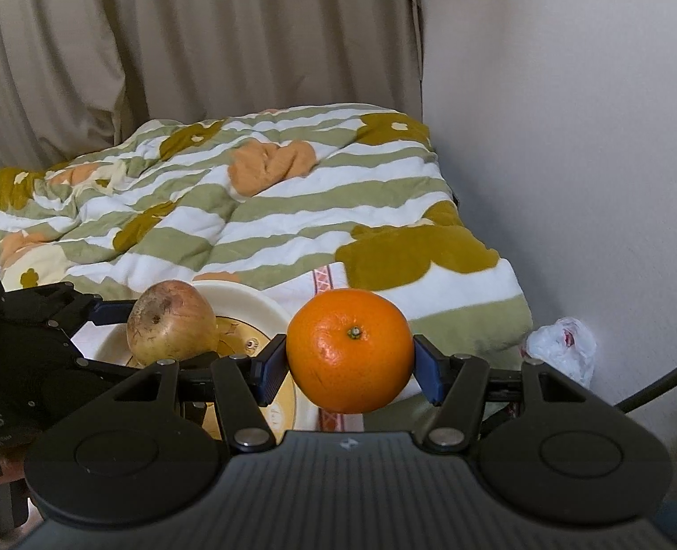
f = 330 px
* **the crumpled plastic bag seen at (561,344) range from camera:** 19.2 inches
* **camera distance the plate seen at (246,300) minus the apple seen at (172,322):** 2.2 inches
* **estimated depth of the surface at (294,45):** 39.3 inches
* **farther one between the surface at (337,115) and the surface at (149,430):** the surface at (337,115)
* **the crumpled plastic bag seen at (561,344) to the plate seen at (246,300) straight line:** 21.0 inches
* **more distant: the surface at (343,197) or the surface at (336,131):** the surface at (336,131)
